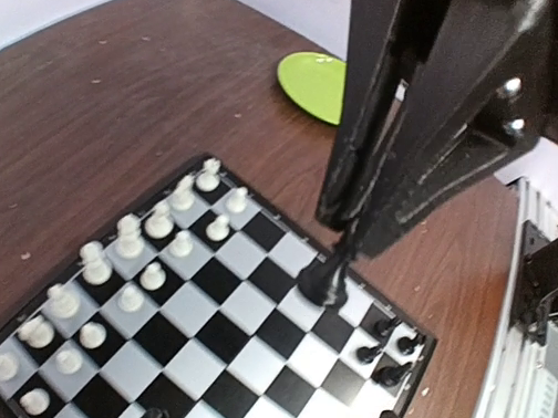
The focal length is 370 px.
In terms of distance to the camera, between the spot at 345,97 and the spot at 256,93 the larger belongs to the spot at 256,93.
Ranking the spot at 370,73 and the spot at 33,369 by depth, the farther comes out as the spot at 33,369.
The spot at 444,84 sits 3.1 inches from the camera.
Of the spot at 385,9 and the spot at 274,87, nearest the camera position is the spot at 385,9.
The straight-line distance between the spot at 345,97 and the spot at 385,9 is 1.1 inches.
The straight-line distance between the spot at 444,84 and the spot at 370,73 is 0.9 inches.
